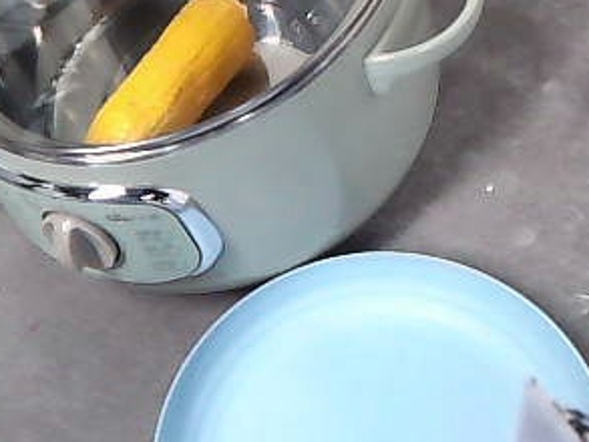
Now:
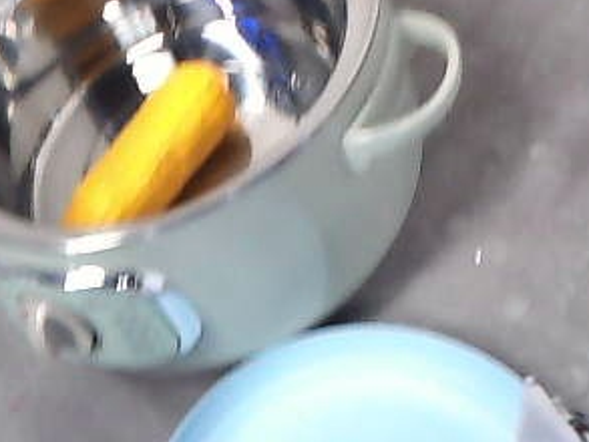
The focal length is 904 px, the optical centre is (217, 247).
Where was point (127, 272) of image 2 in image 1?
[150, 188]
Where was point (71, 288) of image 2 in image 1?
[96, 200]
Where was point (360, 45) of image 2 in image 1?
out of view
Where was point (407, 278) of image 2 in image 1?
[419, 208]
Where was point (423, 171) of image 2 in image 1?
[436, 107]
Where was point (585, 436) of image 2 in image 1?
on the gripper
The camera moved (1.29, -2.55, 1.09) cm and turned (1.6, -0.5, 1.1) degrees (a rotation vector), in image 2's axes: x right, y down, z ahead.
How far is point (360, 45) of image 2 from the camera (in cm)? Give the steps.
Same point in image 1: out of view, so can't triangulate
Depth by eye ~ 38.1 cm
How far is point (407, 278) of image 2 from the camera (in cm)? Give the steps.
Same point in image 1: (419, 208)
Lens distortion: small
Corrected for the turn = (419, 208) rotated by (-1.6, 0.5, -1.1) degrees = (427, 229)
Shift in y = 229 - 278 = -49 px
Pixels from centre = 229 - 247 = -18 px
Depth = (focal length * move down - pixels from centre * move ahead) / shift = (904 * (-2.55) - (-18) * 1.09) / (-49) = (-2305.2 - (-19.62)) / (-49) = -2285.58 / (-49) = 46.6 cm
